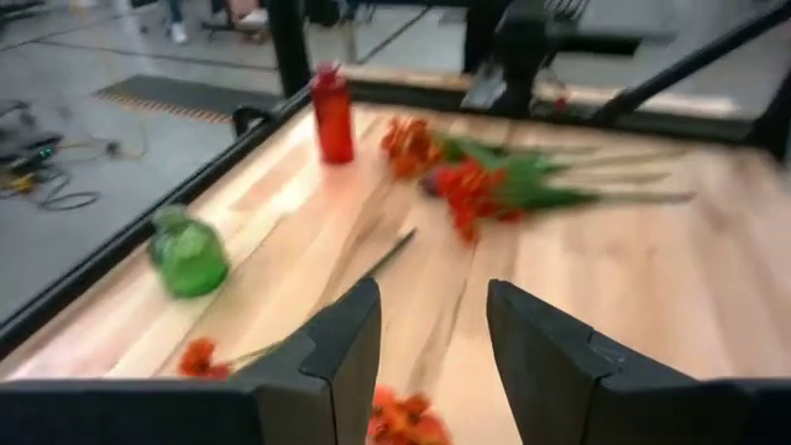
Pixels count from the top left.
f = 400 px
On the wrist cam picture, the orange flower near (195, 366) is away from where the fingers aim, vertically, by 134 millimetres down.
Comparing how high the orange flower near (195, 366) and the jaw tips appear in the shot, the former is lower.
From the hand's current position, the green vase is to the left.
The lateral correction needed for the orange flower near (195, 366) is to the left.
